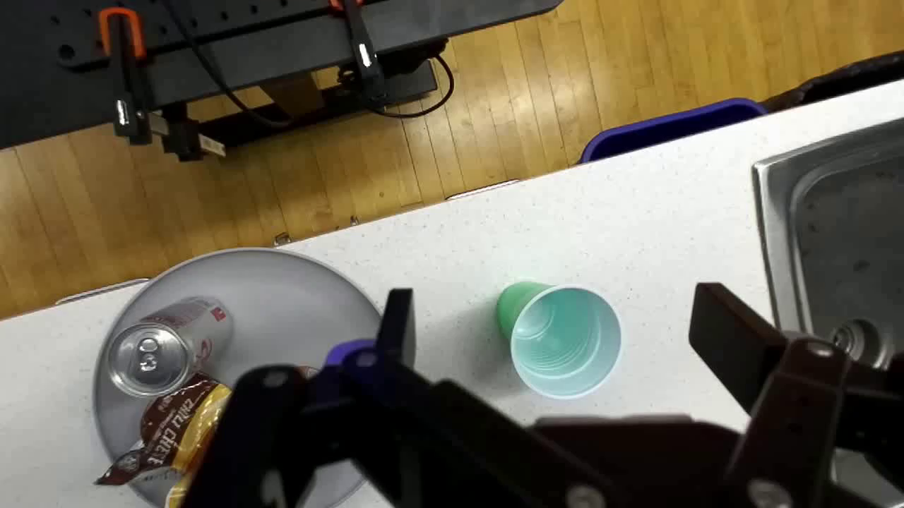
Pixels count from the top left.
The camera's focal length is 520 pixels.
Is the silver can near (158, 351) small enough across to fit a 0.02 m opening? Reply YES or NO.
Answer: NO.
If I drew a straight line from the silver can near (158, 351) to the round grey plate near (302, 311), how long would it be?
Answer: distance from the silver can near (158, 351) to the round grey plate near (302, 311) is roughly 0.13 m
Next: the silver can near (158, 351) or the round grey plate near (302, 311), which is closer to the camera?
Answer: Measured from the camera, the closer of the silver can near (158, 351) and the round grey plate near (302, 311) is the silver can.
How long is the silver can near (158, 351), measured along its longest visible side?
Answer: The longest visible dimension of the silver can near (158, 351) is 0.10 m.
